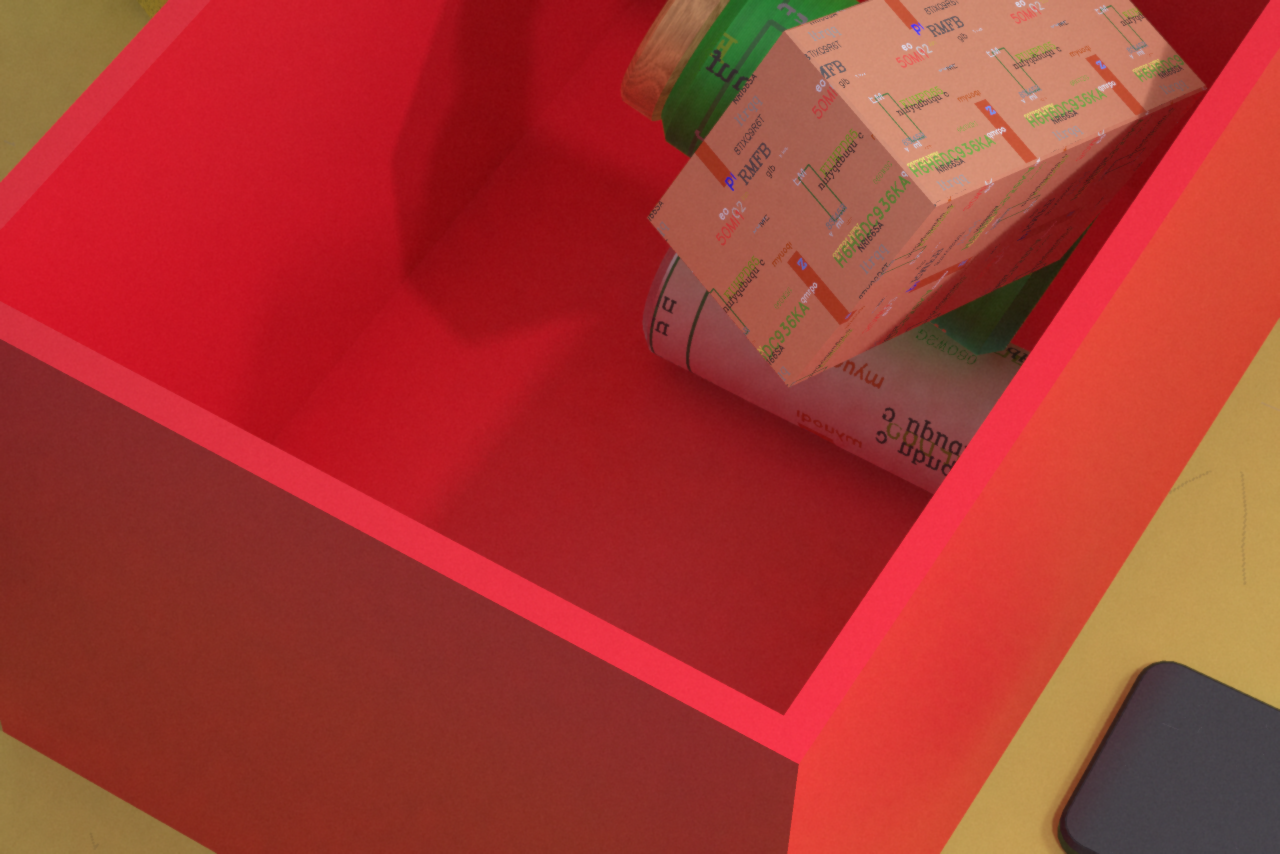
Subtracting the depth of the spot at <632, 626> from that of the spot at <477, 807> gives -16.6cm.
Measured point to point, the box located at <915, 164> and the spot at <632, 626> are 24.3cm apart.
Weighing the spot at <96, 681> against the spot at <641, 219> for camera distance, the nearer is the spot at <96, 681>.
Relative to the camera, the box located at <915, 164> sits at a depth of 92.5cm.
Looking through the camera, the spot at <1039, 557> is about 100.2cm away.
